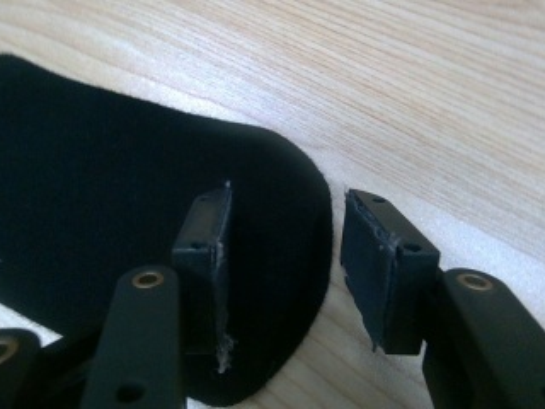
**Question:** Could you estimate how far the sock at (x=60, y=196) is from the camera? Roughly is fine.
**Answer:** Around 5in.

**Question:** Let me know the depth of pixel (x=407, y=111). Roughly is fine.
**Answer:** Around 5in.

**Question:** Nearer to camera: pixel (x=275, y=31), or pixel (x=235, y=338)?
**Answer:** Pixel (x=235, y=338).

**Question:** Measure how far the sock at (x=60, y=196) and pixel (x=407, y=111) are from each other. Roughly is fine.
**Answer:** Around 5in.

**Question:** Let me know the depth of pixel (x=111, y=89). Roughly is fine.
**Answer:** Around 5in.

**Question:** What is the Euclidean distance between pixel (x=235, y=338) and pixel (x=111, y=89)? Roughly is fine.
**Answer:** Around 4in.

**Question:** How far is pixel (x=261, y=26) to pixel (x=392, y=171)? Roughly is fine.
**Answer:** Around 3in.

